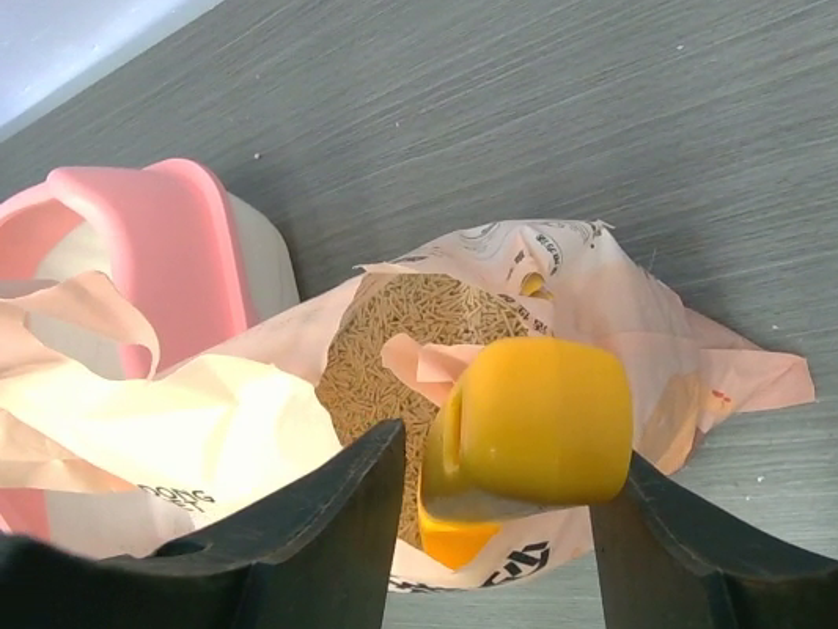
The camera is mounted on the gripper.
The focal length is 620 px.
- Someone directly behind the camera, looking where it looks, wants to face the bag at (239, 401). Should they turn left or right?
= left
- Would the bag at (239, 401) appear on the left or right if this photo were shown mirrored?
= right
